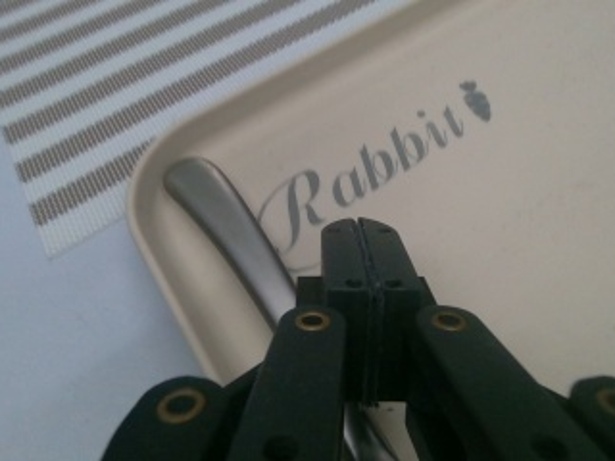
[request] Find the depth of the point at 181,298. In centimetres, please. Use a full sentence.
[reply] The point at 181,298 sits 11.5 cm from the camera.
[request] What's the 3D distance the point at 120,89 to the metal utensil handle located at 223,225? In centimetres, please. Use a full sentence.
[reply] The estimated distance from the metal utensil handle located at 223,225 to the point at 120,89 is 9.0 cm.
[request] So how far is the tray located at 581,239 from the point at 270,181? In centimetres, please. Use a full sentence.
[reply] A straight line from the tray located at 581,239 to the point at 270,181 would be 9.8 cm long.
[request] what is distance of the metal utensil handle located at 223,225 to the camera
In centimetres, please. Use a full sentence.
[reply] In camera coordinates, the metal utensil handle located at 223,225 has a depth of 12.9 cm.
